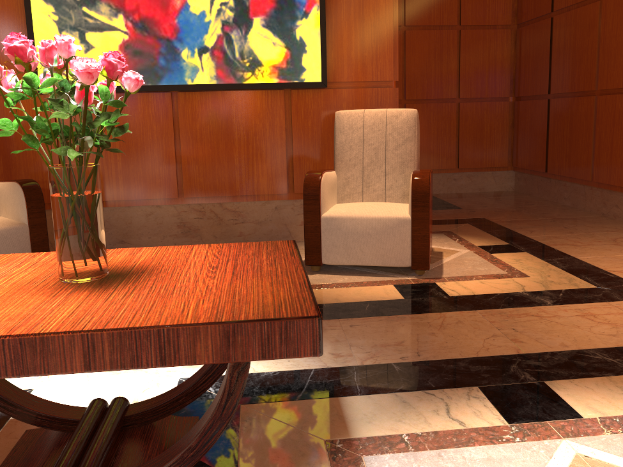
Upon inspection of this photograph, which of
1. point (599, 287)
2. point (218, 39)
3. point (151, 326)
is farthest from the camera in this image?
point (218, 39)

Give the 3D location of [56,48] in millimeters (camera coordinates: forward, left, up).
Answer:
(1266, 576, 418)

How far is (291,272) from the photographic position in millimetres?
1444

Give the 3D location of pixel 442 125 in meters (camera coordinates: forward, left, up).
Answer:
(6.38, -1.49, 1.23)

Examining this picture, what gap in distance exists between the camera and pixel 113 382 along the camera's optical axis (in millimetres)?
2069

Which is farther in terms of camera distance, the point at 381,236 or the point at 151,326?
the point at 381,236

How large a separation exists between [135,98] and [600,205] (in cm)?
401

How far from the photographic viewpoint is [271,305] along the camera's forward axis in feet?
3.93

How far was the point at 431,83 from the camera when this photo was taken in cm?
628

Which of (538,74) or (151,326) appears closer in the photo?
(151,326)

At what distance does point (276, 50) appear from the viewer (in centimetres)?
389

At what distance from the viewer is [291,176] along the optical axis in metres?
4.16

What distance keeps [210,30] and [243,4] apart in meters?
0.29

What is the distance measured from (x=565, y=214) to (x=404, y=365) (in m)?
3.60

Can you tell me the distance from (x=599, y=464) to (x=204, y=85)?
10.7 ft

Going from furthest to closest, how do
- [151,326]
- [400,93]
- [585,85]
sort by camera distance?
[400,93] → [585,85] → [151,326]

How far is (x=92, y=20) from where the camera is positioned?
12.3ft

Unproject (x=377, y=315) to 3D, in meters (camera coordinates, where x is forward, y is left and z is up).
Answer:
(2.66, -0.31, -0.38)

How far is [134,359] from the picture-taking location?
1.10m

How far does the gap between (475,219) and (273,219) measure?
6.13 feet

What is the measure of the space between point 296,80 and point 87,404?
2.70 metres

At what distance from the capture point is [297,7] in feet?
12.6

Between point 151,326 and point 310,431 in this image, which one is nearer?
point 151,326
